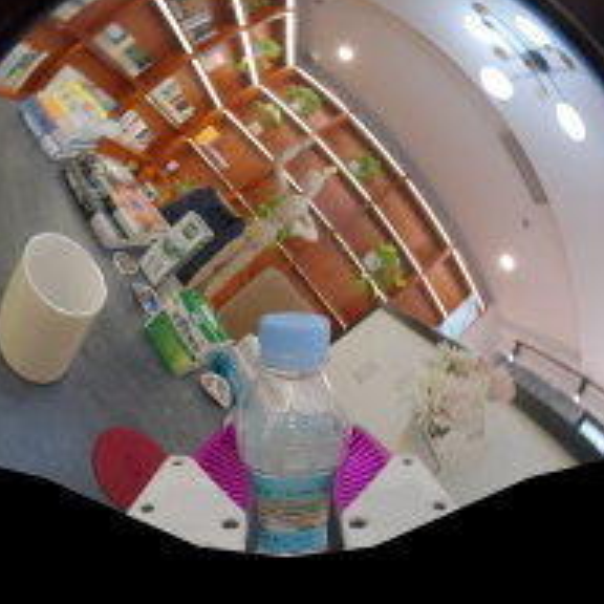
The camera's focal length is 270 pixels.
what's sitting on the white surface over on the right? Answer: a bunch of pale flowers
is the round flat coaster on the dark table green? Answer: no, it's red
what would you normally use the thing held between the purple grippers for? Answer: holding drinking water
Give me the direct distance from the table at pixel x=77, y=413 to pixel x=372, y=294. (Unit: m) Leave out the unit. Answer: 2.44
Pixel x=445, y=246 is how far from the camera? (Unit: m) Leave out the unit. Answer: 2.36
